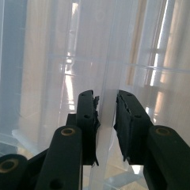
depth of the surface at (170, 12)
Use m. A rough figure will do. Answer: 0.24
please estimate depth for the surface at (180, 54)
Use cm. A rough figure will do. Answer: 24
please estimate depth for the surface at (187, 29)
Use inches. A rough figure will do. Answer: 9
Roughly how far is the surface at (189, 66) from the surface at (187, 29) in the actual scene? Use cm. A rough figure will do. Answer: 5
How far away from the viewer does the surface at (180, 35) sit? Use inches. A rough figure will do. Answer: 9
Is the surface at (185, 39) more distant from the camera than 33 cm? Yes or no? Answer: No.
